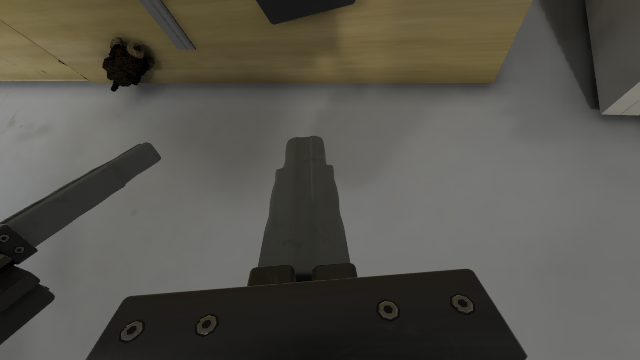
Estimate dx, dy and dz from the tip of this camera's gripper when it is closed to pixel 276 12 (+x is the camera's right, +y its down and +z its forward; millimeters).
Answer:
(-42, -177, 151)

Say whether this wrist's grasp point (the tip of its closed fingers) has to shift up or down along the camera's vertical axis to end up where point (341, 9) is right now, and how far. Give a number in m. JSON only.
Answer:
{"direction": "up", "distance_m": 0.179}

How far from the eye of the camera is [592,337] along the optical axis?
0.852ft

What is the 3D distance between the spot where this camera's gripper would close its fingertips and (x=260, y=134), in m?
0.298

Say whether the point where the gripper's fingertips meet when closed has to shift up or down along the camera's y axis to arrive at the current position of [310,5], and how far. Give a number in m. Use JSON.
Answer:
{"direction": "up", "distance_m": 0.174}

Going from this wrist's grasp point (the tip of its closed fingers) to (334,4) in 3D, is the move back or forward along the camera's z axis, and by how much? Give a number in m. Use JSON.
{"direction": "forward", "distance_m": 0.127}

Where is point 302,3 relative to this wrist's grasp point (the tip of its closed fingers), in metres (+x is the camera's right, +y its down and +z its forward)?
(-0.011, -0.176, 0.133)

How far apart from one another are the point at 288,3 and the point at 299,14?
1.7 centimetres

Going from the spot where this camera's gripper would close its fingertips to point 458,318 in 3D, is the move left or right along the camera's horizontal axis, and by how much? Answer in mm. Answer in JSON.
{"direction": "right", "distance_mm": 36}

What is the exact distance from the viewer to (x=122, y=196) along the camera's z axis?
0.472 meters

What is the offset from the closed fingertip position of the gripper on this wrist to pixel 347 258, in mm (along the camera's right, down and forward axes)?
(17, 42, -86)

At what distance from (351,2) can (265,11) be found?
0.338 ft

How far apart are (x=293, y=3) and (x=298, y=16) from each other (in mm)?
16

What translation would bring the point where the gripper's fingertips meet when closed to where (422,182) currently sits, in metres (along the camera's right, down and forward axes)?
(0.141, 0.022, 0.185)

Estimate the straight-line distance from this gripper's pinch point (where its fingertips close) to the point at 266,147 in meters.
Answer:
0.279

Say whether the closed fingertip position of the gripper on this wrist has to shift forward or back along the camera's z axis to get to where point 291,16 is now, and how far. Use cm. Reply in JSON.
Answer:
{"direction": "forward", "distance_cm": 15.2}

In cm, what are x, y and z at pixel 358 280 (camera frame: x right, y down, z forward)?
(0.9, 2.3, 6.2)

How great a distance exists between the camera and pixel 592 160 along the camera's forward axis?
31.3 centimetres

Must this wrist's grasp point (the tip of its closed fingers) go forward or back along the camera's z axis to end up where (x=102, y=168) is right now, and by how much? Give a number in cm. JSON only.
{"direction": "forward", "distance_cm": 2.9}

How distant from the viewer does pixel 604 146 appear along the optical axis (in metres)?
0.315
